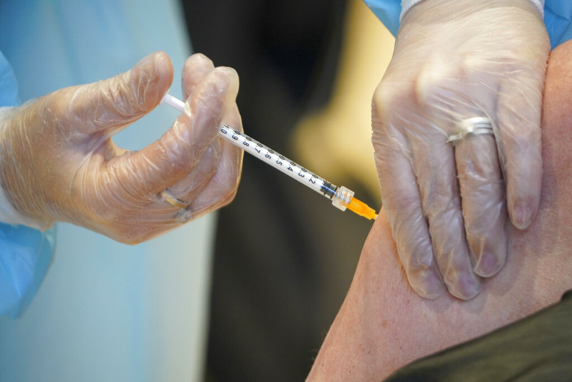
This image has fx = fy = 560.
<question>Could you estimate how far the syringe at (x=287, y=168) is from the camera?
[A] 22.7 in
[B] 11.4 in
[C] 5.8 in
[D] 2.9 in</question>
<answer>[B] 11.4 in</answer>
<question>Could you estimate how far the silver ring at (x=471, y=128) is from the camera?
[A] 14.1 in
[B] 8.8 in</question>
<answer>[B] 8.8 in</answer>
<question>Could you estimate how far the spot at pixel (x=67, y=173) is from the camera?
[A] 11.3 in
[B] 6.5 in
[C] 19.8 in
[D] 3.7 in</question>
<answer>[A] 11.3 in</answer>
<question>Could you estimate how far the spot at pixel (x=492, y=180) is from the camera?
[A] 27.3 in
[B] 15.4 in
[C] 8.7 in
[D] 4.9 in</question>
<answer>[C] 8.7 in</answer>
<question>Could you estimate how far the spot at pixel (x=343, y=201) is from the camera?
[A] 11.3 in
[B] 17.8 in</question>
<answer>[A] 11.3 in</answer>
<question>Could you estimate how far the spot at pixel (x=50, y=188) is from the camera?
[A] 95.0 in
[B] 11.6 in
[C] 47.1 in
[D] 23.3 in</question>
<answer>[B] 11.6 in</answer>
